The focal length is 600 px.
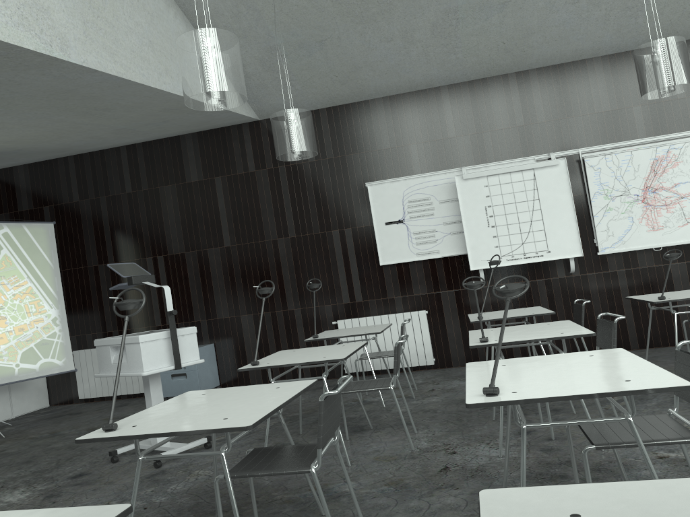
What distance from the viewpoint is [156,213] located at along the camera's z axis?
763 centimetres

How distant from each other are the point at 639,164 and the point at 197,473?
17.6 feet

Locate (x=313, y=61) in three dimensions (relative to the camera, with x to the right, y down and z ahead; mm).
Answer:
(-337, -2123, 6436)

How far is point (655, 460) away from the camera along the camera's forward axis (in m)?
3.08

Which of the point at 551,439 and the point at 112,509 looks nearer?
the point at 112,509

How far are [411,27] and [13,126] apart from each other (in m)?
3.90

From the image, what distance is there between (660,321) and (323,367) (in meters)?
3.77

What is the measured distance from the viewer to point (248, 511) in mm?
3115

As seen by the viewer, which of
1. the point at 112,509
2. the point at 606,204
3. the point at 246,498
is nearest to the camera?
the point at 112,509

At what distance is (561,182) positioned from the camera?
6.44m

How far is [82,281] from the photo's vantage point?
7.81 meters

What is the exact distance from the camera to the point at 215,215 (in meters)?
7.46

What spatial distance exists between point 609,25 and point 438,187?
241 centimetres

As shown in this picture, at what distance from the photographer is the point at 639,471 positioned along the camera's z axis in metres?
2.96

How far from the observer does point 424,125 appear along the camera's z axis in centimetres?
700

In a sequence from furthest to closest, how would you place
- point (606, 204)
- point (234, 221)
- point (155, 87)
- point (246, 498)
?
point (234, 221), point (606, 204), point (155, 87), point (246, 498)

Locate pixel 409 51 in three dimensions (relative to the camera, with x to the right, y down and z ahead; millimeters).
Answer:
(688, -2214, 6385)

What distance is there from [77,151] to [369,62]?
3945mm

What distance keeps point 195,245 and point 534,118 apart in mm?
4321

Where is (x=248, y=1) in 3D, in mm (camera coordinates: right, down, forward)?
(-897, -2401, 5581)

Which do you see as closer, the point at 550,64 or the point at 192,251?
the point at 550,64

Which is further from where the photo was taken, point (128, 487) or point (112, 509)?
point (128, 487)

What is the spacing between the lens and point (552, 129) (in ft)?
22.0
